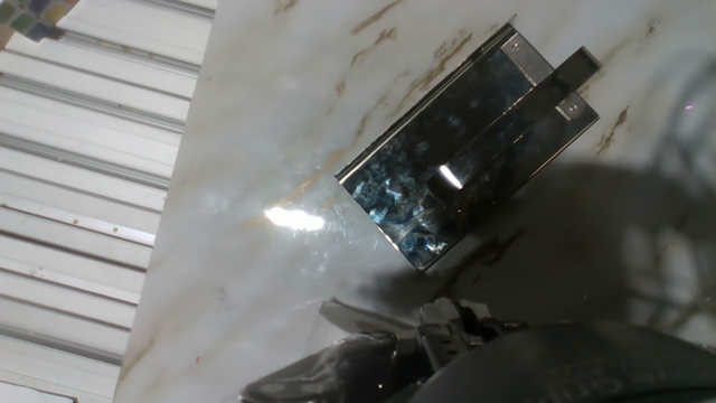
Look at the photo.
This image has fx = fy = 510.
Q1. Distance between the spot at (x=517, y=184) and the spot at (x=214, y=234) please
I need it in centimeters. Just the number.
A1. 23.6

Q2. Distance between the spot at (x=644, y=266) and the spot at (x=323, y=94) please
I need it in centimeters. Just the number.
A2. 28.2

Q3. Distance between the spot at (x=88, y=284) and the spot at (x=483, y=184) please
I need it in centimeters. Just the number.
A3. 31.1

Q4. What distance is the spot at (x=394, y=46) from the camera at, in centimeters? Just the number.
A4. 39.6

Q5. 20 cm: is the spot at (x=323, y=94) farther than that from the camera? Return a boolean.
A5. True

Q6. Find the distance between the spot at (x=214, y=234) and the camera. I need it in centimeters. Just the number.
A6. 38.9

